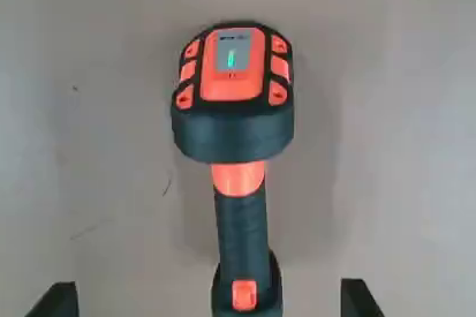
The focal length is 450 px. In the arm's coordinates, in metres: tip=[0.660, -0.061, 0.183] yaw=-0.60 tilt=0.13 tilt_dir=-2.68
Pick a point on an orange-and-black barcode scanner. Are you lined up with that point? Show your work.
Orange-and-black barcode scanner: at (232, 98)
Spot straight below the gripper: (234, 182)
Gap right in the picture ≈ 0.000 m
Gap up in the picture ≈ 0.048 m
Picture right, in the arm's axes = (cos(yaw), sin(yaw)) = (cos(-0.60), sin(-0.60)) = (0.825, -0.565)
Picture up, in the arm's axes = (-sin(yaw), cos(yaw)) = (0.565, 0.825)
Move = gap right × picture right + gap up × picture up = 0.000 × (0.825, -0.565) + 0.048 × (0.565, 0.825) = (0.027, 0.040) m
New position = tip + move = (0.660, -0.061) + (0.027, 0.040) = (0.687, -0.021) m
Length of the move = √(0.027² + 0.040²) = 0.048 m
Lined up (within 0.02 m)? 0.048 ≥ 0.02, so no
